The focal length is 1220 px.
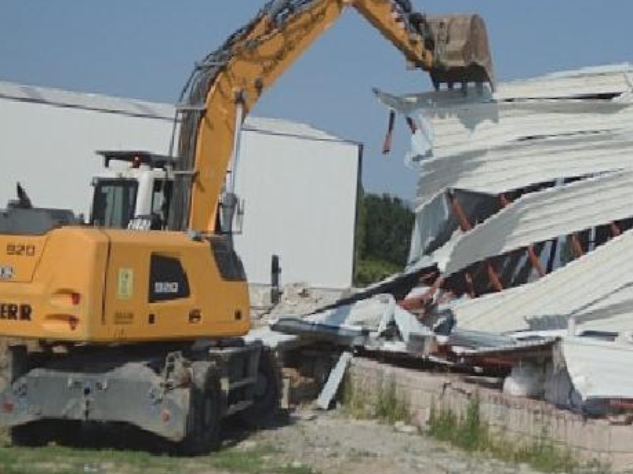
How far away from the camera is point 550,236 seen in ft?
67.6

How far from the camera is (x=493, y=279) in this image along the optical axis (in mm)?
21587

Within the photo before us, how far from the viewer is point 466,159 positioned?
2168 cm

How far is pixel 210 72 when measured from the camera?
16.6 metres

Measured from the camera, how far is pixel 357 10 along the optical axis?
1896 cm

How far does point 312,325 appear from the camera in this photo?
67.3ft

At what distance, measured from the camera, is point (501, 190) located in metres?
21.1

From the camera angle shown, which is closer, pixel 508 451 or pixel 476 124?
pixel 508 451

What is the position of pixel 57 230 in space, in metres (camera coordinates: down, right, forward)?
(-0.07, -2.91, 13.61)

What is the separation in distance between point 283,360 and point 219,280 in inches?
242

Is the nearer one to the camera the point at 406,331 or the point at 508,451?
the point at 508,451

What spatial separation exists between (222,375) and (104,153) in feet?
10.6

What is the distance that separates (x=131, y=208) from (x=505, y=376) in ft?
20.3

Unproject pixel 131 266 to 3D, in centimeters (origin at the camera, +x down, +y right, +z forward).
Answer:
(34, -210, 1382)

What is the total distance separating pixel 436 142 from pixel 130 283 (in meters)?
9.64

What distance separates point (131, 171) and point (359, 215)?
1181 inches

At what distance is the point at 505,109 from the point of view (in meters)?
21.3

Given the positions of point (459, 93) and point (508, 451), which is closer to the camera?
point (508, 451)

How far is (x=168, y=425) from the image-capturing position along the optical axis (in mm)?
13922

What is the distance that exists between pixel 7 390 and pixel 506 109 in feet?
34.8

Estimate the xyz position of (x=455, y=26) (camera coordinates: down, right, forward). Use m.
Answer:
(-3.36, 2.23, 19.49)
